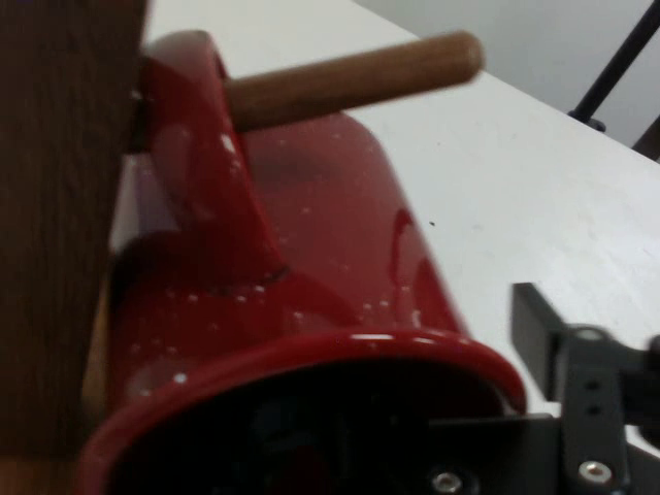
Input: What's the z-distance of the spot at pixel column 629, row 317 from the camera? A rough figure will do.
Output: 36cm.
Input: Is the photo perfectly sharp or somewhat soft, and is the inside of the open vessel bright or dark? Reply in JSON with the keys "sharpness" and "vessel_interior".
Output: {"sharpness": "somewhat soft", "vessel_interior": "dark"}
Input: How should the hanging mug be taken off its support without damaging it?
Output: Hold it steadily and slide its handle along the rod towards the free end, without knocking it against the wood.
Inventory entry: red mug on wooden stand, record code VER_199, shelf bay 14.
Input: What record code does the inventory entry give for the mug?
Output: The record code given is VER_199.
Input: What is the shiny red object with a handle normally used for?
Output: It is a mug, normally used for drinking hot drinks such as coffee or tea.
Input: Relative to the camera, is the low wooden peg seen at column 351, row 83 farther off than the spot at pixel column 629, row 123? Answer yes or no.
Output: No.
